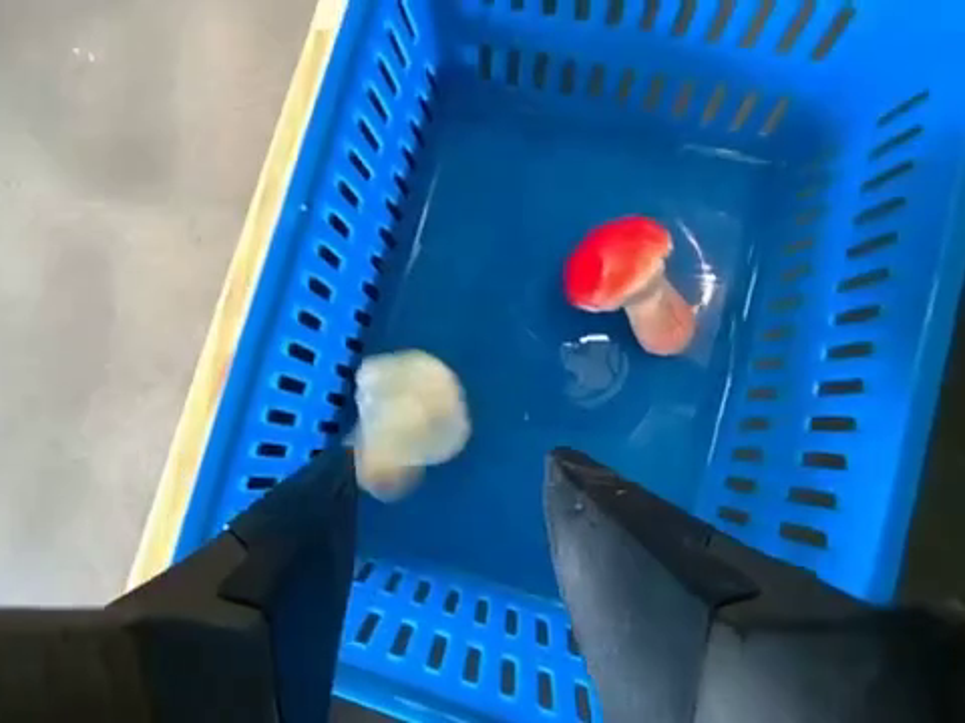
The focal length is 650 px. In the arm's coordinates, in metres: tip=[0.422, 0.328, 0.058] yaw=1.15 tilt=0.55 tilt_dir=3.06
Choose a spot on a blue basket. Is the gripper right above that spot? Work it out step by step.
Blue basket: pixel (356, 322)
Going straight down, the gripper lands at: (483, 479)
Error right in the image ≈ -0.028 m
Error up in the image ≈ 0.038 m
Image right, in the arm's axes = (cos(yaw), sin(yaw)) = (cos(1.15), sin(1.15)) = (0.408, 0.913)
Image up, in the arm's axes = (-sin(yaw), cos(yaw)) = (-0.913, 0.408)
Move = error right × image right + error up × image up = -0.028 × (0.408, 0.913) + 0.038 × (-0.913, 0.408) = (-0.046, -0.010) m
Target = tip + move = (0.422, 0.328) + (-0.046, -0.010) = (0.376, 0.318) m
Distance to move = √((-0.046)² + (-0.010)²) = 0.047 m
Lined up (within 0.02 m)? 0.047 ≥ 0.02, so no
